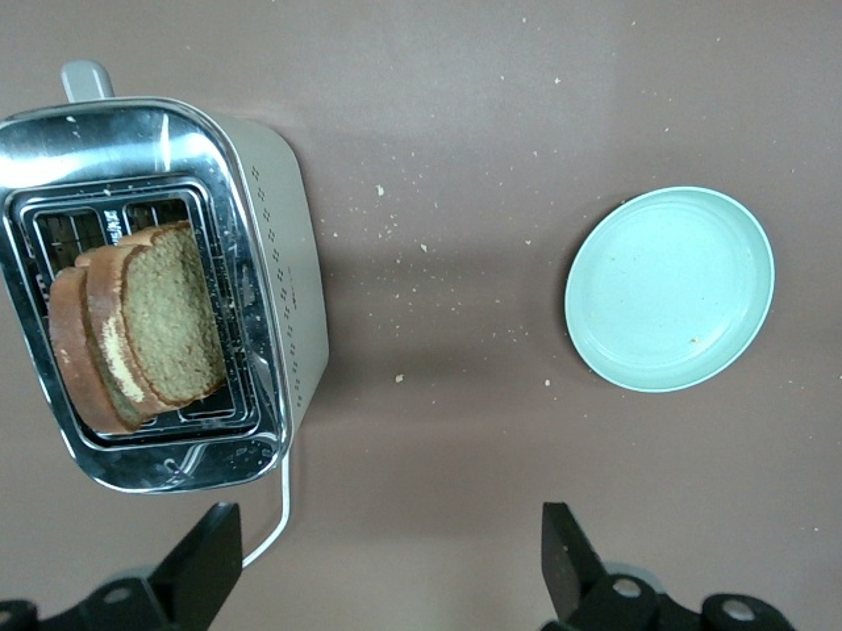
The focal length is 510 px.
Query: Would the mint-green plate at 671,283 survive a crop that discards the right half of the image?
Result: No.
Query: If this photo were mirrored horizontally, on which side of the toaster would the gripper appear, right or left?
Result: Left.
